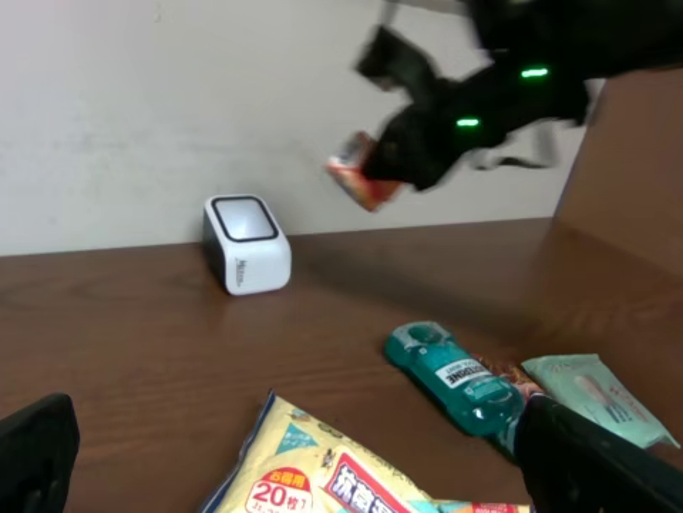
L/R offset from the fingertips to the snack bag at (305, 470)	Right 0.8 centimeters.
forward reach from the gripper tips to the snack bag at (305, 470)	13.2 centimeters.
